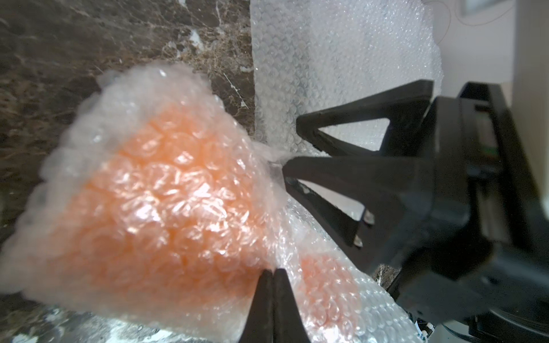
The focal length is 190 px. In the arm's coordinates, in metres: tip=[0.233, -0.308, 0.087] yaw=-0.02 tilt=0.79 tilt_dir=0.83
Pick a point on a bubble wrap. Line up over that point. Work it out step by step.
Bubble wrap: at (334, 53)
Going straight down, the gripper lands at: (221, 245)
Offset right in the picture ≈ 0.134 m
Offset up in the picture ≈ 0.200 m
Picture right, in the arm's axes = (cos(yaw), sin(yaw)) = (cos(-0.02), sin(-0.02)) = (1.000, -0.020)
Picture up, in the arm's axes = (-sin(yaw), cos(yaw)) = (0.020, 1.000)
Move = offset right × picture right + offset up × picture up = 0.134 × (1.000, -0.020) + 0.200 × (0.020, 1.000) = (0.138, 0.197) m
Target = tip + move = (0.233, -0.308) + (0.138, 0.197) = (0.371, -0.111) m
Length of the move = √(0.138² + 0.197²) = 0.241 m
Lined up to begin with (within 0.02 m)? 0.241 ≥ 0.02, so no
